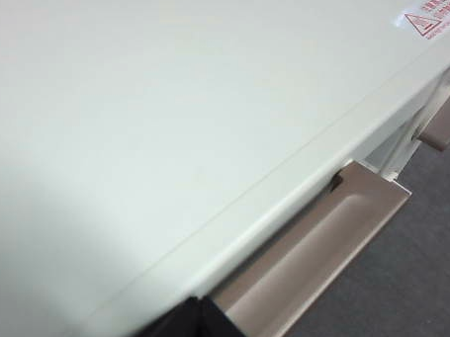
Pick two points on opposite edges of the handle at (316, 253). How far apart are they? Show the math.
Physical size ≈ 2.3 cm
Edge pixels: (291, 227), (337, 274)
Size in the image = √((337 - 291)² + (274 - 227)²) = 66 px
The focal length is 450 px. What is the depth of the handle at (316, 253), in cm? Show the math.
Distance from the camera = focal length × physical size / size in the image = 450 × 2.3 / 66 = 15.7 cm
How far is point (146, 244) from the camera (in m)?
0.136
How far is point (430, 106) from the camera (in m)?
0.243
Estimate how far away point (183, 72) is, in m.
0.183
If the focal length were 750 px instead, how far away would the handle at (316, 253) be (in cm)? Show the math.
Distance from the camera = focal length × physical size / size in the image = 750 × 2.3 / 66 = 26.1 cm
